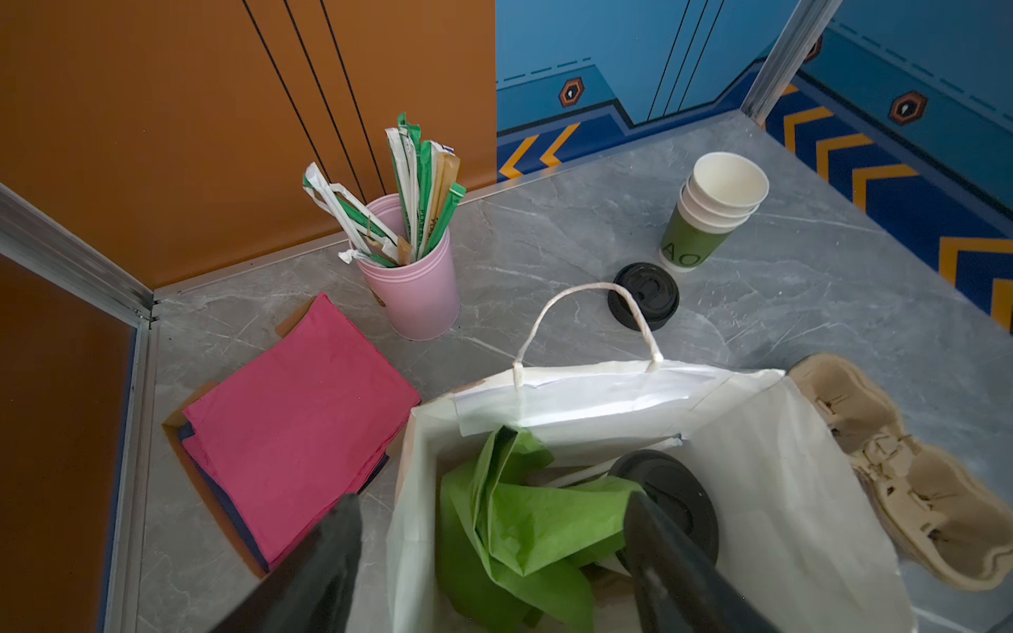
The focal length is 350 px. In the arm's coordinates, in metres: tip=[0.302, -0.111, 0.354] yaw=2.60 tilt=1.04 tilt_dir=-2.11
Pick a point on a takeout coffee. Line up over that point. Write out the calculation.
Takeout coffee: pixel (666, 494)
Going straight down, the gripper lands at: (492, 534)
Gap right in the picture: about 0.126 m
Gap up in the picture: about 0.026 m
Picture right, in the arm's axes = (cos(yaw), sin(yaw)) = (cos(2.60), sin(2.60)) = (-0.857, 0.516)
Picture up, in the arm's axes = (-sin(yaw), cos(yaw)) = (-0.516, -0.857)
Move = gap right * picture right + gap up * picture up = 0.126 * (-0.857, 0.516) + 0.026 * (-0.516, -0.857) = (-0.121, 0.043) m
Target = tip + move = (0.302, -0.111) + (-0.121, 0.043) = (0.181, -0.068) m
Length of the move = sqrt((-0.121)^2 + 0.043^2) = 0.128 m
Lined up before the move (within 0.02 m)? 0.128 >= 0.02, so no
